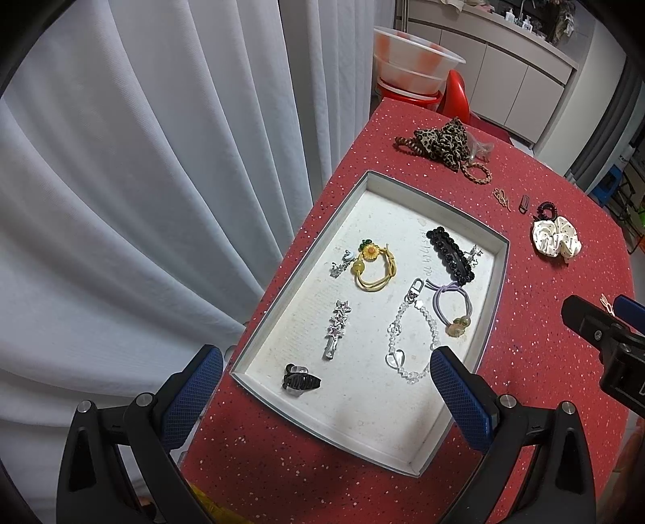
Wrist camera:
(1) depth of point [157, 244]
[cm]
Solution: 31.4 centimeters
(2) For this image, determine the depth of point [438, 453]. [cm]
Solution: 19.4 centimeters
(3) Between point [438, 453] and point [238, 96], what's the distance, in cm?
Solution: 52.8 centimeters
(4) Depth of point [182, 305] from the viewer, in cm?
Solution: 40.0 centimeters
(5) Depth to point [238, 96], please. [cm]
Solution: 28.7 centimeters
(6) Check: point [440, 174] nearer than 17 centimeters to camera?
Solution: no
